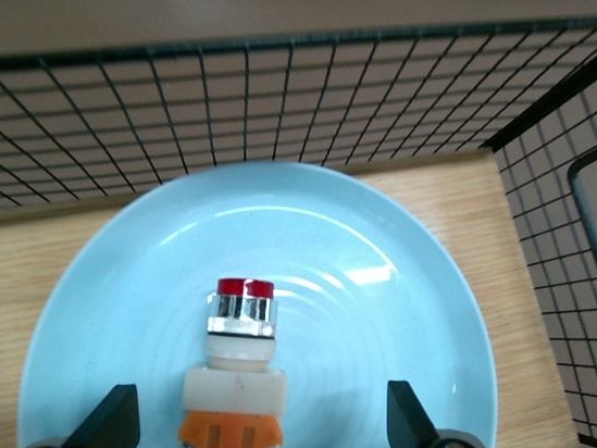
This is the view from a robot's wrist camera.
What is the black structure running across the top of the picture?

The wire mesh side of a basket

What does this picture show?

A push button with a red top and a white and orange body lies on a light blue plate inside a black wire basket, with gripper fingers at the bottom edge.

Say whether the plate at (386,305) sits closer to the lens than the button at (239,375) does. True or false?

False.

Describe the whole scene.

A round, light blue plate sits on a light wood-grain surface, with black wire mesh sides behind it and to the right. On the plate is a part with a red cap, a shiny metal collar, and a white and orange body. Two dark gripper fingers reach in from the bottom of the picture, one on each side of the part.

Who's farther from the camera here, point (23,233) or point (268,306)? Reply in plain English.

Probably point (23,233).

